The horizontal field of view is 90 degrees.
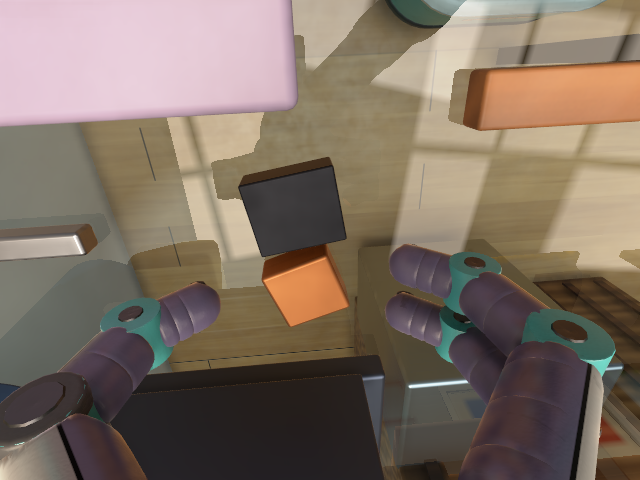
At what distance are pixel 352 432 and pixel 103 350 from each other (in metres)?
0.121

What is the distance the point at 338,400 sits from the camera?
0.169m

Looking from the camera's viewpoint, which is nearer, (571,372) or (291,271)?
(571,372)

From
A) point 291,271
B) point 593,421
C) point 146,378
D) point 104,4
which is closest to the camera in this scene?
point 593,421

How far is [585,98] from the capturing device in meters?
0.125

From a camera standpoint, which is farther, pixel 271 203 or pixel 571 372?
pixel 271 203

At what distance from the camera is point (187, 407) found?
0.170m

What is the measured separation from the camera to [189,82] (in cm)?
11.6

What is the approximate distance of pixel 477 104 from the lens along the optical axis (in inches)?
5.00

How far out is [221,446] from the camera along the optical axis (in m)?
0.151

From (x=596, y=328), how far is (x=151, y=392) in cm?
20.5

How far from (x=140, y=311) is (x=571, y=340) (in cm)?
10.4

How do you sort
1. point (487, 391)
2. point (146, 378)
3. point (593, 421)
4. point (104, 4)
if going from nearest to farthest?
point (593, 421)
point (487, 391)
point (104, 4)
point (146, 378)

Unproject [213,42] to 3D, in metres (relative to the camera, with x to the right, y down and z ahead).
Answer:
(-0.037, -0.068, 0.111)

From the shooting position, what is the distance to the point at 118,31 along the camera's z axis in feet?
0.352

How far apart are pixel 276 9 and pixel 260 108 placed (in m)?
0.032

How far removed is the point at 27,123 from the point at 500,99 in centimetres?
17.8

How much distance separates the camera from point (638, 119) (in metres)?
0.131

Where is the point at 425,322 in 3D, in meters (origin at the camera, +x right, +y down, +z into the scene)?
(0.033, 0.026, 0.102)

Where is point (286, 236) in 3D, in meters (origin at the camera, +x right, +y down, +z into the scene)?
(-0.015, -0.002, 0.143)

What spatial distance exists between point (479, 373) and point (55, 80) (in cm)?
16.5

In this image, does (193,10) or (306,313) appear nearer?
(193,10)

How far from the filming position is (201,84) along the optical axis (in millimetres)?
116
